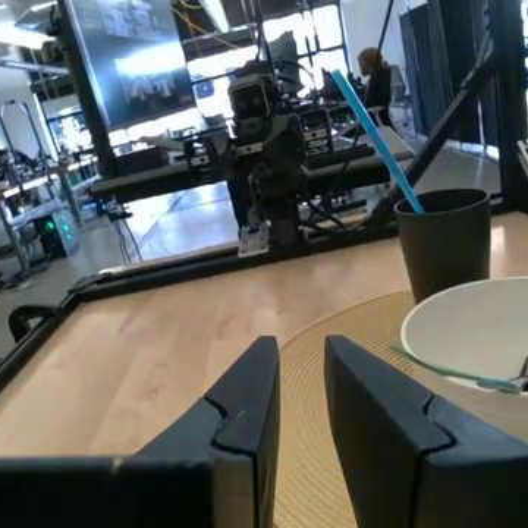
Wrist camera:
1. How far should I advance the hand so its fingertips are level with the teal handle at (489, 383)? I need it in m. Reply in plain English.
Looking down the gripper's axis, the fingertips are behind the teal handle at (489, 383) by 0.132 meters.
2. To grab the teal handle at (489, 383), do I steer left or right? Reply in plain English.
The teal handle at (489, 383) is positioned to the gripper's right.
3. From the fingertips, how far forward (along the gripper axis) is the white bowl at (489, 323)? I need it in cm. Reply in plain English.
In the pointing direction, the distance still to close between the jaws and the white bowl at (489, 323) is 23.8 centimeters.
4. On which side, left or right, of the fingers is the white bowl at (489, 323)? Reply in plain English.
Aligning the TCP with the white bowl at (489, 323) requires a shift to the right.
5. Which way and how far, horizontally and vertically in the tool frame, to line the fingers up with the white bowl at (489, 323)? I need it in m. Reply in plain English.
In the tool frame, pointing the fingers straight at the white bowl at (489, 323) calls for a shift of 0.174 meters to the right and 0.111 meters down.
